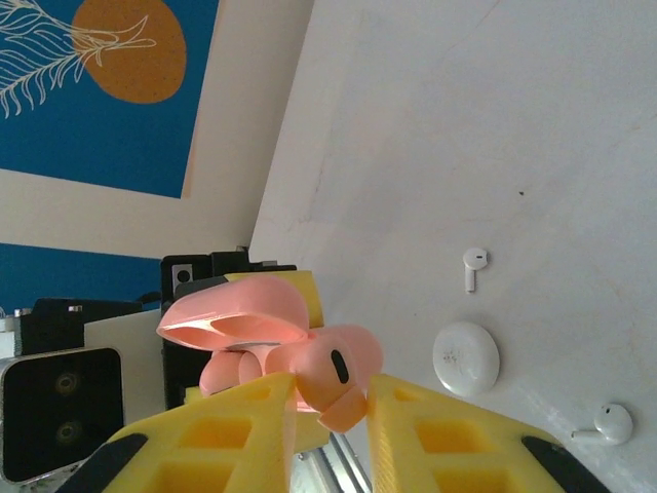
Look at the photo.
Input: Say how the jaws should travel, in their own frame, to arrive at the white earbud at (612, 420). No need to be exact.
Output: Right: 5 in; down: 4 in; forward: 3 in.
